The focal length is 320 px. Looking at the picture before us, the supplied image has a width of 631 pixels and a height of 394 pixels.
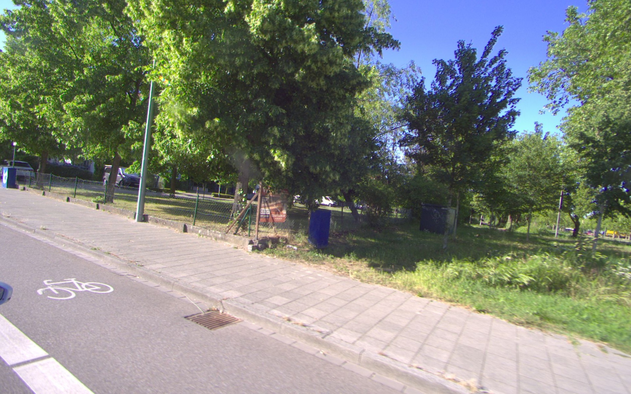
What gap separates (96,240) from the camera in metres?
6.81

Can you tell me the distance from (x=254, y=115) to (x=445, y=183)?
5652 mm

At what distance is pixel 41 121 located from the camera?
1098 centimetres

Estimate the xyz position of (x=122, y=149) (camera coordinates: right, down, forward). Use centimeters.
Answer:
(-624, -173, 1042)

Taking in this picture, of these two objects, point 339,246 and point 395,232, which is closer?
point 339,246

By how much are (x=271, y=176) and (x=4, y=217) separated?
7.07 metres

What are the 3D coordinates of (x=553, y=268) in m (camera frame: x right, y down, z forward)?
(4.82, 1.22, 6.59)

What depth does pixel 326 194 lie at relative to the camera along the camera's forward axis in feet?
25.5

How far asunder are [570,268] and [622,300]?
0.91 m

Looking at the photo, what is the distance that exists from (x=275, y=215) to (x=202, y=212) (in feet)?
22.8

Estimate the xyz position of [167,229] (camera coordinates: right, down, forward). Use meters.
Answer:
(-4.25, 0.65, 9.23)

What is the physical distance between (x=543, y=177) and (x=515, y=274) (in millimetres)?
16692

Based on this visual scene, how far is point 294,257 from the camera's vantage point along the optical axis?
7.26m

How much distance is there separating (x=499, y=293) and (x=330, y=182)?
4.30m

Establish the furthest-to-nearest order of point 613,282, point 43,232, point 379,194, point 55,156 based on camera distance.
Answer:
point 55,156 > point 379,194 > point 43,232 > point 613,282

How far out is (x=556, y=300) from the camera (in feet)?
18.6

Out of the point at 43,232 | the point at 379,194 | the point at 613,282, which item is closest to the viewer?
the point at 613,282

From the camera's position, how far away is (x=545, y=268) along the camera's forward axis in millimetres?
6278

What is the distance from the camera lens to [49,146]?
52.6 ft

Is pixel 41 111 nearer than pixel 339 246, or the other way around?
pixel 339 246

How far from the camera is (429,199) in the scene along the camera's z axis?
25936 mm

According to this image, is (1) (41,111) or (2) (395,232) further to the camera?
(2) (395,232)

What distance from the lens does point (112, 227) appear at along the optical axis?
856cm
